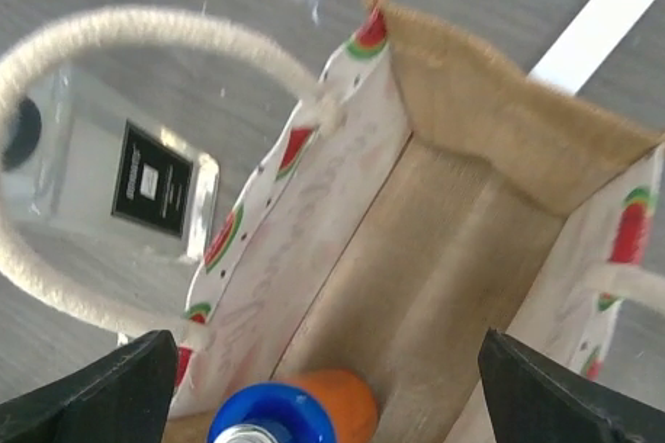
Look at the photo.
Question: Estimate how far from the lens the white bottle seen at (96, 169) is.
A: 45 cm B: 76 cm C: 27 cm D: 128 cm
Answer: C

Question: What's the lateral misalignment of the white bottle seen at (96, 169) relative to the jaws?
A: 11 cm left B: 11 cm right
Answer: A

Question: How far apart are the jaw tips and the bag seen at (434, 198)?
A: 24 cm B: 50 cm C: 35 cm D: 73 cm
Answer: A

